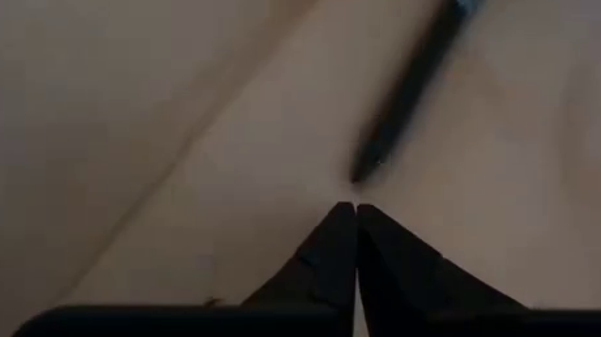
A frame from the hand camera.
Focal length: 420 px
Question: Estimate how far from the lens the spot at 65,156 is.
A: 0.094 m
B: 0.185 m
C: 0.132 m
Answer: A: 0.094 m

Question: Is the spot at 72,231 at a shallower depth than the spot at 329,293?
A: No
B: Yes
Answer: A: No

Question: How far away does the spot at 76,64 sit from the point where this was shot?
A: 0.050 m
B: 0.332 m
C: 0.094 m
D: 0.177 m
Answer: C: 0.094 m

